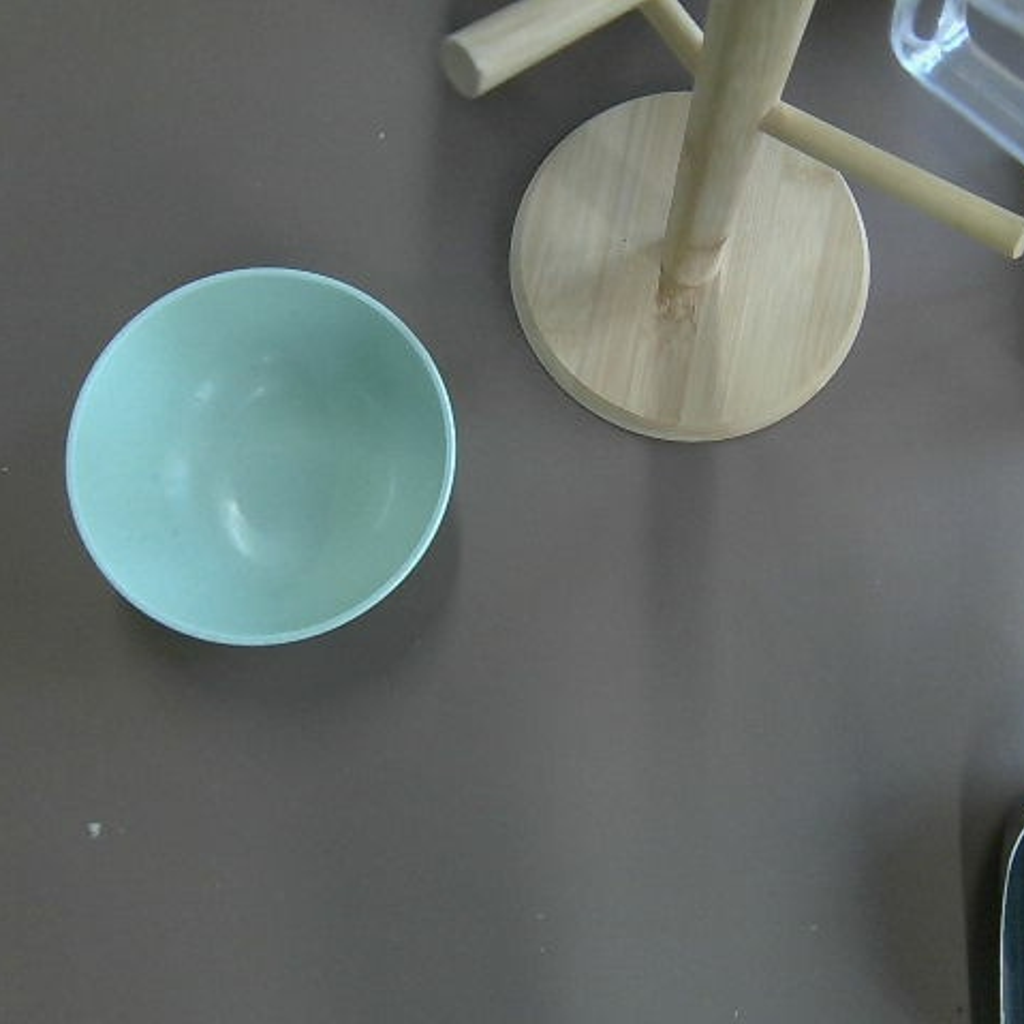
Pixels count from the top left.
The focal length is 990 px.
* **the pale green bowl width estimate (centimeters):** 13.3
